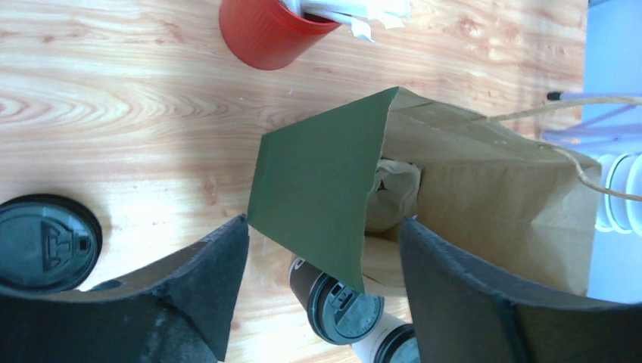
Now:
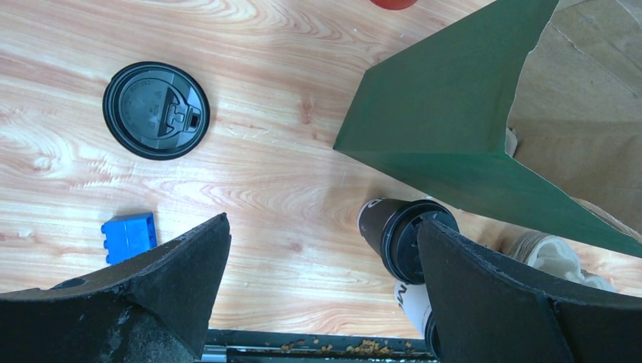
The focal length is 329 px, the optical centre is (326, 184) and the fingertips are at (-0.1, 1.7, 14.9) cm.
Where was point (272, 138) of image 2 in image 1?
[180, 228]
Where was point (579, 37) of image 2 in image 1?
[429, 122]
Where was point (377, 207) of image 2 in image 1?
[302, 270]
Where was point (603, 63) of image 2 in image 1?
[458, 133]
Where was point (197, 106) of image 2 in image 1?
[82, 228]
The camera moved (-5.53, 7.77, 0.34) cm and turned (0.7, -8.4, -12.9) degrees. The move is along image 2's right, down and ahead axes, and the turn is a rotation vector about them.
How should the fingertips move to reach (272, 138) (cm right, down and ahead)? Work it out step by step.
Match in image 1: (180, 228)
Lens distortion: small
With the camera's turn undone = (180, 228) rotated by (-0.7, 8.4, 12.9) degrees = (228, 203)
Parallax in y = 203 - 138 = 65 px
Pixels from centre = 203 - 184 = 19 px
Depth = (focal length * move down - pixels from centre * move ahead) / parallax = (329 * 7.77 - 19 * 0.34) / 65 = (2556.33 - 6.46) / 65 = 2549.87 / 65 = 39.2 cm
Right of the camera ~ -6.6 cm
Down from the camera ~ -5.6 cm
Offset = (right, down, depth) - fingertips = (-6.6, -5.6, 39.2) - (-0.1, 1.7, 14.9) = (-6.5, -7.3, 24.3) cm
Between the fingers? no
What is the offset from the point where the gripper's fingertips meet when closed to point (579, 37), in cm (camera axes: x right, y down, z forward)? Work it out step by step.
Match in image 1: (429, 122)
Lens distortion: small
With the camera's turn undone = (429, 122) rotated by (-0.7, 8.4, 12.9) degrees = (496, 154)
Parallax in y = 154 - 37 = 117 px
Pixels from centre = 154 - 184 = -30 px
Depth = (focal length * move down - pixels from centre * move ahead) / parallax = (329 * 7.77 - (-30) * 0.34) / 117 = (2556.33 - (-10.2)) / 117 = 2566.53 / 117 = 21.9 cm
Right of the camera ~ 17.1 cm
Down from the camera ~ -10.0 cm
Offset = (right, down, depth) - fingertips = (17.1, -10.0, 21.9) - (-0.1, 1.7, 14.9) = (17.2, -11.7, 7.0) cm
Between the fingers? no
